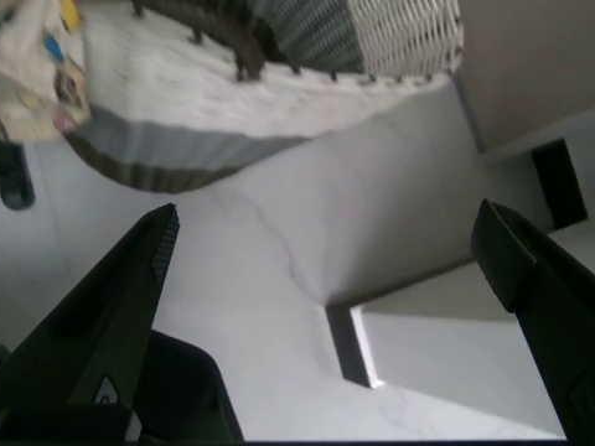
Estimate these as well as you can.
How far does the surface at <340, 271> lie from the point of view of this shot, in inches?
32.8 inches.

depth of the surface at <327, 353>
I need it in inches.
31.3 inches.

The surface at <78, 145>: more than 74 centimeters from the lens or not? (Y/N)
N.

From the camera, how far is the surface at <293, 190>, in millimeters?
811 millimeters.

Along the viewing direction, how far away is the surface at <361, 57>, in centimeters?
53.0 centimeters.

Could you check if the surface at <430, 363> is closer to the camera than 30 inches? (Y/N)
Y.

